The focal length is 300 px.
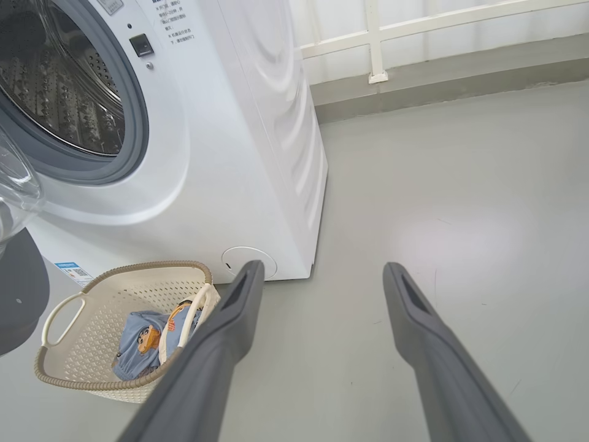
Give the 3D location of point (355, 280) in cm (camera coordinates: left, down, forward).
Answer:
(-11.8, 11.6, 58.3)

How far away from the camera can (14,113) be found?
1.708ft

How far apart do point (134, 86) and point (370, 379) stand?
51.9 centimetres

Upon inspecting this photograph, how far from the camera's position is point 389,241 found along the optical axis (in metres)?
0.63

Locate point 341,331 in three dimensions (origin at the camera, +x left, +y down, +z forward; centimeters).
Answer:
(-8.0, 18.9, 51.6)

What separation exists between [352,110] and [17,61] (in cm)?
90.5

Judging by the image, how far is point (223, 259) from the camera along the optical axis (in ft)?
1.95

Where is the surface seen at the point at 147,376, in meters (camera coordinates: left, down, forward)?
(0.187, 0.198, 0.395)

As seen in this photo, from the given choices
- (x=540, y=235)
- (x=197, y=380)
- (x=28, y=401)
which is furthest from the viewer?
(x=28, y=401)

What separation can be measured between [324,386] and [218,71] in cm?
45.4

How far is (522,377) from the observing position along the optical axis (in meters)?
0.38

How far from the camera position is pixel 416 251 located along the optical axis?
0.59 meters

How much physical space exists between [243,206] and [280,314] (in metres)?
0.23

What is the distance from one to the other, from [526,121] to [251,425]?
3.235 feet

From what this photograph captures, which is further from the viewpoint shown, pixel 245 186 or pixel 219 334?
pixel 245 186

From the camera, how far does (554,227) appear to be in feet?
1.75

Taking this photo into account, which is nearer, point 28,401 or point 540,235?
point 540,235

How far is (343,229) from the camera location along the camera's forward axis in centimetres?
69.8

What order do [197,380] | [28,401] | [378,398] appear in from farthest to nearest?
[28,401], [378,398], [197,380]

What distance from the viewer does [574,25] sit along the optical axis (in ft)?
3.24

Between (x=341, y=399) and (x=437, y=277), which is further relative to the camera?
(x=437, y=277)

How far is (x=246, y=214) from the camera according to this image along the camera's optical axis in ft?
1.64

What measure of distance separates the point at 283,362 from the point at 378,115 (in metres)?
0.90
